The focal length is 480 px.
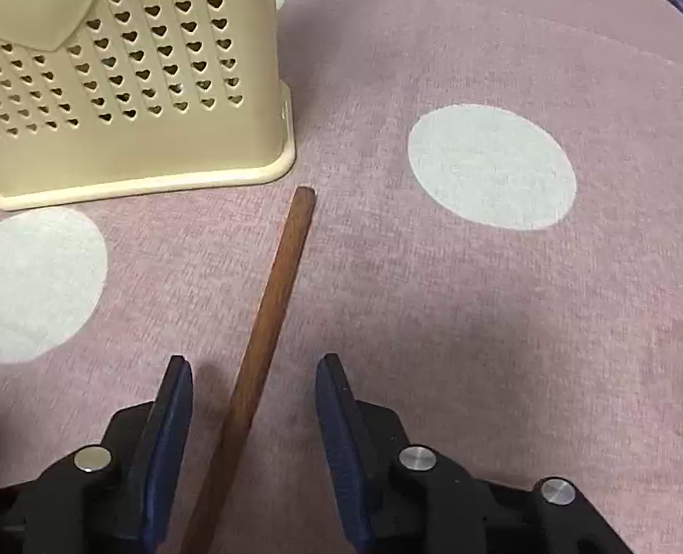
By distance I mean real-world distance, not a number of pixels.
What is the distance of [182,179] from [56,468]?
4.81 inches

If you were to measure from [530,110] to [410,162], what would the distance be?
0.235 ft

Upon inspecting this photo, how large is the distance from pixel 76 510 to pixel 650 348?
0.17 metres

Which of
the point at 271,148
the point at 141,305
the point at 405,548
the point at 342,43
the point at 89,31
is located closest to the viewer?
the point at 405,548

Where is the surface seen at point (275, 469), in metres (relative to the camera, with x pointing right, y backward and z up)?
(-0.016, -0.120, -0.052)

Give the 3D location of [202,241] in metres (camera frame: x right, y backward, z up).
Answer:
(-0.047, -0.158, 0.012)

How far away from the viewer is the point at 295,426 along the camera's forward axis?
127 mm

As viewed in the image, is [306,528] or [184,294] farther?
[184,294]

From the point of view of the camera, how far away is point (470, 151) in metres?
0.18

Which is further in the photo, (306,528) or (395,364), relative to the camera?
(395,364)

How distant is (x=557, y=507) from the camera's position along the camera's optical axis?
0.07 m

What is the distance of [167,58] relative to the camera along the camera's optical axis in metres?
0.12

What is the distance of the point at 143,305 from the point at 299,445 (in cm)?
6.7

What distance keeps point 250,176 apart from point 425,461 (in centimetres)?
12.1

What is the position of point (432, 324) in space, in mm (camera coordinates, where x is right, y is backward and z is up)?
(28, -144, -14)

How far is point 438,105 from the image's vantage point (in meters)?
0.20

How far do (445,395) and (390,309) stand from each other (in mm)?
32

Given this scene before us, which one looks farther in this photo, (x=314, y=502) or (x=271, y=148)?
(x=271, y=148)

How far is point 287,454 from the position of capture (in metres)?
0.12

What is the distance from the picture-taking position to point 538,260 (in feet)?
0.51

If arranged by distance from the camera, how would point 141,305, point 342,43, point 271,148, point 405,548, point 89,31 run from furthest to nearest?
point 342,43, point 271,148, point 141,305, point 89,31, point 405,548

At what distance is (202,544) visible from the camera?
10.8 cm

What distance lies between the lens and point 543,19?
246 mm
